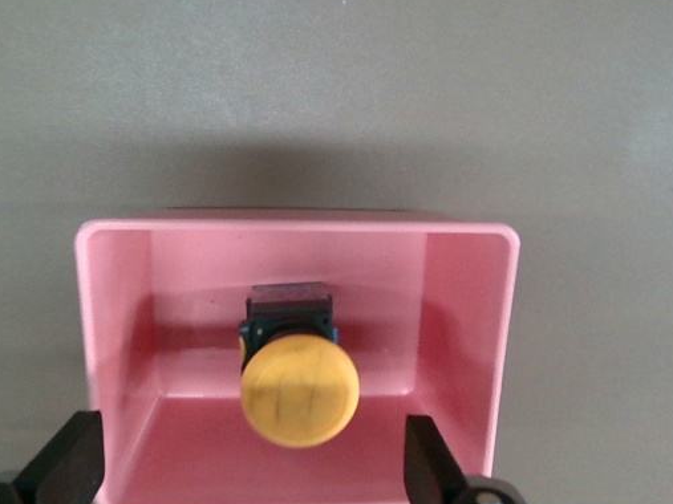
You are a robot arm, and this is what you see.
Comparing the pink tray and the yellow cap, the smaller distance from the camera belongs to the yellow cap.
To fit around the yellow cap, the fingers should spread 4 cm.
